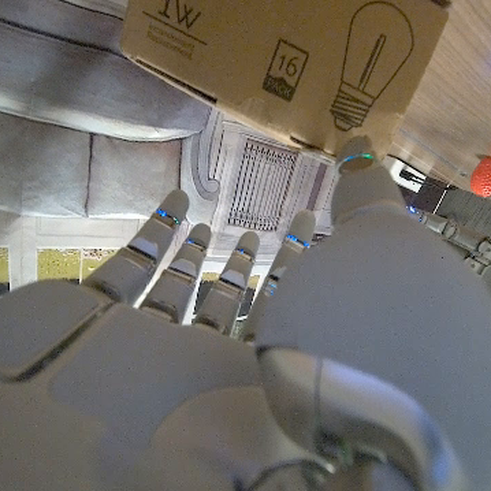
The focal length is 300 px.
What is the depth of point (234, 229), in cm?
74.4
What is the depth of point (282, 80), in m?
0.156
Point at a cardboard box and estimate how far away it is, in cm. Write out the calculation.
Pixel: (307, 66)
Endpoints: (162, 77), (420, 77)
Size in the image = 420 − 162 = 258 px
Physical size ≈ 13.3 cm
Distance from the camera = focal length × physical size / size in the image = 300 × 13.3 / 258 = 15.5 cm
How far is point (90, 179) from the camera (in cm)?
55.5
